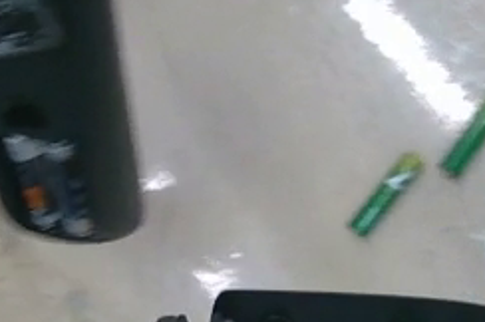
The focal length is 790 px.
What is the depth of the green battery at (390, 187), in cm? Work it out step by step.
True span ≈ 4.4 cm
Opposite edges: (354, 231), (418, 155)
Apparent span = √((418 − 354)² + (231 − 155)²) = 99 px
Distance = focal length × true span / apparent span = 790 × 4.4 / 99 = 35.1 cm
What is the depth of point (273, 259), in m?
0.374
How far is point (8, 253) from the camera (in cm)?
42.7
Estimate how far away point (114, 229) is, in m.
0.240
